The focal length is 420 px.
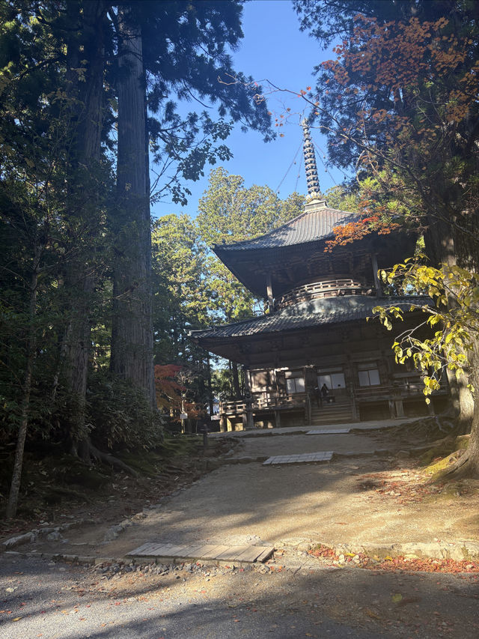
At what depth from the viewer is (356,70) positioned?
28.8 feet

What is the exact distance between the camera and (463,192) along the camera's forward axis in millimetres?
6766

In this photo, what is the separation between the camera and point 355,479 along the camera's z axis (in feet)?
23.7

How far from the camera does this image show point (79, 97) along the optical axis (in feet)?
32.2

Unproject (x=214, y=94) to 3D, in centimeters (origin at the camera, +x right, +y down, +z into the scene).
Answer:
(-75, -671, 1270)

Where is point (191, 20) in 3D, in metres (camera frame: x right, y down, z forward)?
(-1.27, -7.88, 11.20)

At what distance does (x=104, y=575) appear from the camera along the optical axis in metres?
3.84

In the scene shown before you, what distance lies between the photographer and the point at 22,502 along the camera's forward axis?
5.89 meters

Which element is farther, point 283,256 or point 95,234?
point 283,256

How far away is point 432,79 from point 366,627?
8.14 m

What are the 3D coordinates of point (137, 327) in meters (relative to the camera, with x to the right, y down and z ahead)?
(-2.49, 0.20, 10.35)

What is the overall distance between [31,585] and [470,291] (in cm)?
477

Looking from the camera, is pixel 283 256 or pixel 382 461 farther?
pixel 283 256

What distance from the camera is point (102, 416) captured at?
8.26m

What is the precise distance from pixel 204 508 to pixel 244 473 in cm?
246

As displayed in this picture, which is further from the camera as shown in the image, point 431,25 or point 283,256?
point 283,256

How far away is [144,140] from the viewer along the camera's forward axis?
40.0ft

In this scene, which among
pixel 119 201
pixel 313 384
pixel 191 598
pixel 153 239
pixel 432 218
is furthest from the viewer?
pixel 153 239

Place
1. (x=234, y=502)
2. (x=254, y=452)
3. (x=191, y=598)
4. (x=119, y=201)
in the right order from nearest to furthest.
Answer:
(x=191, y=598)
(x=234, y=502)
(x=119, y=201)
(x=254, y=452)

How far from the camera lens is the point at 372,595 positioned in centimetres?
301

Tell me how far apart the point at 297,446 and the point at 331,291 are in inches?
418

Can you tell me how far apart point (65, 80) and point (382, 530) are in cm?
1033

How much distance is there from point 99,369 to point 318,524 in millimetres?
6558
